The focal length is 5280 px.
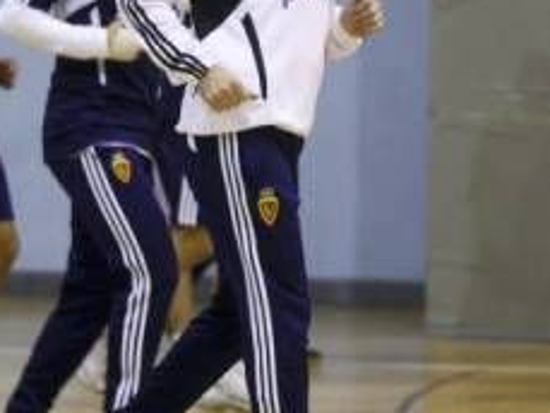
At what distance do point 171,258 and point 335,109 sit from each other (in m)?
12.1

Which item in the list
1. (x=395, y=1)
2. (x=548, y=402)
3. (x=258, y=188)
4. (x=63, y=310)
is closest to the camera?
(x=258, y=188)

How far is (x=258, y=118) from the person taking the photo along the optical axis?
13.2m

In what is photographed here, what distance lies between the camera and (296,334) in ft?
43.3

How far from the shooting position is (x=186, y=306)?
20309 millimetres

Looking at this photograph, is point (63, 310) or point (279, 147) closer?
point (279, 147)

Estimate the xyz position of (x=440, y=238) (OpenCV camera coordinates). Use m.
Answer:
(0.78, 0.15, 24.83)

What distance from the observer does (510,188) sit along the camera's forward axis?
80.4 ft

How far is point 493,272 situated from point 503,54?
3.39ft

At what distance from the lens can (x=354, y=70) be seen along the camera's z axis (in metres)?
27.3

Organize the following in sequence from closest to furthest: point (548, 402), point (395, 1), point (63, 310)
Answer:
point (63, 310) → point (548, 402) → point (395, 1)

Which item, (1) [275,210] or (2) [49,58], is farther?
(2) [49,58]

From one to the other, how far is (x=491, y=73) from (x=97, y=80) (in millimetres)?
8743

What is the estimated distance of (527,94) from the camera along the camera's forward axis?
24460 millimetres

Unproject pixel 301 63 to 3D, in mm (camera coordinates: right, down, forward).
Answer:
(67, -360, 13300)

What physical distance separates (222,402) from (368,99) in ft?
26.0

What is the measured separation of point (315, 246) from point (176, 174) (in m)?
8.97

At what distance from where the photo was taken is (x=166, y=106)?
52.4ft

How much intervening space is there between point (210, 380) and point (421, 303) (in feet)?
45.3

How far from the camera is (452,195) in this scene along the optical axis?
81.1 feet

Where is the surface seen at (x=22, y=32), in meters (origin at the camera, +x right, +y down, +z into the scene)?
(-0.76, -0.53, 15.96)

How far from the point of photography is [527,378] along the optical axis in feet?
71.7

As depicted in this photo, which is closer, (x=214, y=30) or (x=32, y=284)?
(x=214, y=30)
